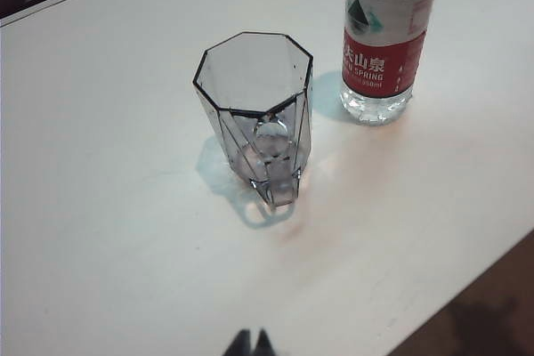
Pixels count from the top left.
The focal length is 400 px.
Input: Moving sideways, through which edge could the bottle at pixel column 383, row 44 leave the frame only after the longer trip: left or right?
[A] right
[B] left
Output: [B] left
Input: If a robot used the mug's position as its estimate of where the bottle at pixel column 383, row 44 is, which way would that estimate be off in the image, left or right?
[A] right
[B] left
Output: [B] left
